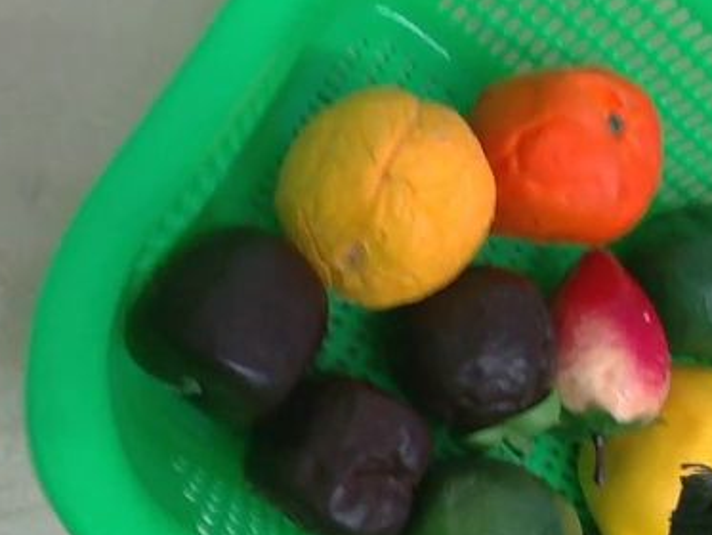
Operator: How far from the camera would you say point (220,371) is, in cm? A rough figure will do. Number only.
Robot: 21
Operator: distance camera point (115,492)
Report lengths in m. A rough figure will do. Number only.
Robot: 0.16
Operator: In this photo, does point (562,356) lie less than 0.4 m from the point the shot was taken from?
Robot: yes
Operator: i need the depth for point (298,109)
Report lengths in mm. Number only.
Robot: 288
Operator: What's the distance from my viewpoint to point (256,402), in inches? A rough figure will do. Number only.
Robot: 9
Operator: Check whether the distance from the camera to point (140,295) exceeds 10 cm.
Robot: yes
